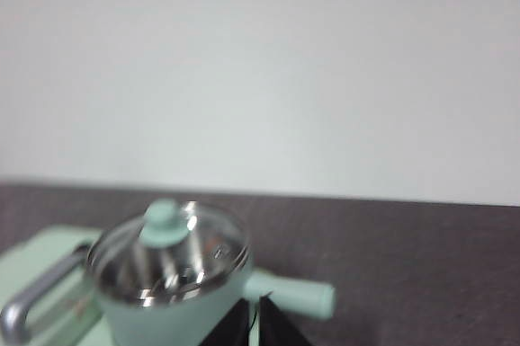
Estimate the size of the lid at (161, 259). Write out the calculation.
Real size ≈ 14.4 cm
Edges: (108, 294), (231, 215)
Size in pixels = √((231 - 108)² + (294 - 215)²) = 146 px
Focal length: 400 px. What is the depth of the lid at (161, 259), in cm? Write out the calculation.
Depth = focal length × real size / size in pixels = 400 × 14.4 / 146 = 39.5 cm
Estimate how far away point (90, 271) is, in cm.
37.6
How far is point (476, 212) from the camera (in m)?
0.678
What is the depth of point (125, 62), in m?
0.785
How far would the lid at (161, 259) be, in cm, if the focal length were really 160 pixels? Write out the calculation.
Depth = focal length × real size / size in pixels = 160 × 14.4 / 146 = 15.8 cm
